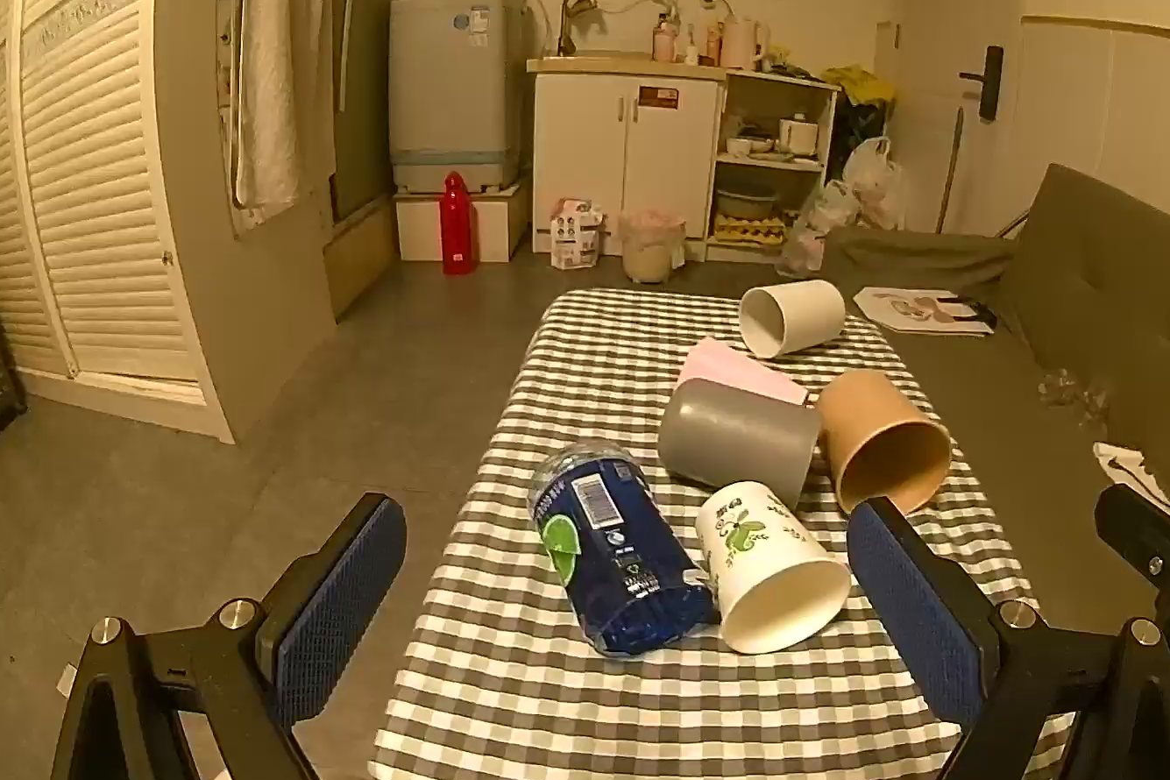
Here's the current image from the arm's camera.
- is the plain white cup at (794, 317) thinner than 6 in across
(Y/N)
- Y
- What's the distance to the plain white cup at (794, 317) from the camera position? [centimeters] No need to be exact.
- The depth is 51 cm.
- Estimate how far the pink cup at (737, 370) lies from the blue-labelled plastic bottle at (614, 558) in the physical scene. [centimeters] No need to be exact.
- About 21 cm apart.
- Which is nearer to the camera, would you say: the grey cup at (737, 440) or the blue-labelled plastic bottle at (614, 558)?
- The blue-labelled plastic bottle is closer to the camera.
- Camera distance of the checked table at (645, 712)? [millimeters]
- Maybe 220 mm.
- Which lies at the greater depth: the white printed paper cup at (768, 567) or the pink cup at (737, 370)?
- The pink cup sits farther back.
